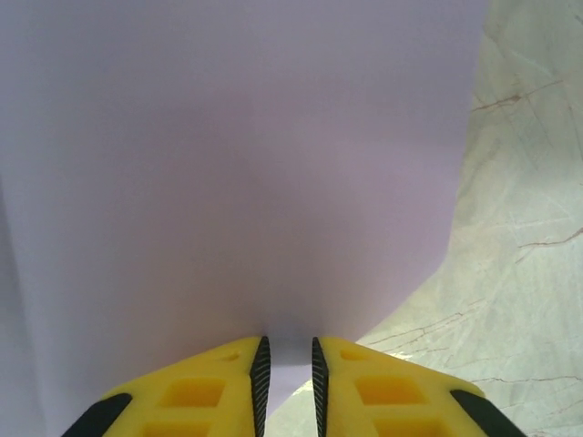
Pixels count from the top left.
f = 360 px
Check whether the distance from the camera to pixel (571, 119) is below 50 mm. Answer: no
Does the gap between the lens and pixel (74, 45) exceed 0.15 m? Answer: no
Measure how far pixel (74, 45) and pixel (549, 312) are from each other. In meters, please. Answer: About 0.152 m.
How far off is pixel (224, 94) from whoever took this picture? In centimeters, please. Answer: I'd say 7.0 cm.
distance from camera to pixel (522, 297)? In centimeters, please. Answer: Around 11.4 cm.
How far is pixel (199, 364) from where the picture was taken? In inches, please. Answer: It's roughly 2.9 in from the lens.
